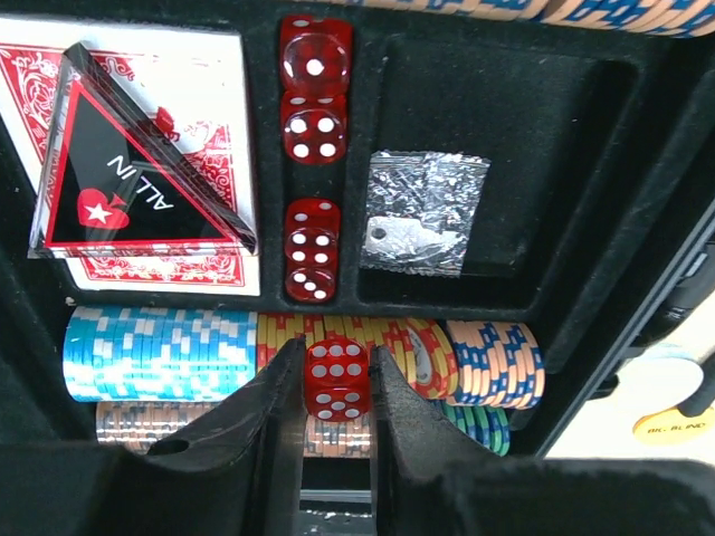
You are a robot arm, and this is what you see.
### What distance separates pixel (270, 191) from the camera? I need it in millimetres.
154

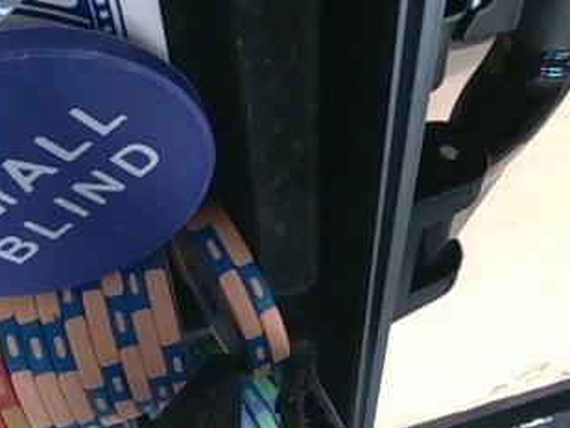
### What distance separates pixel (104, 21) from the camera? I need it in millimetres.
95

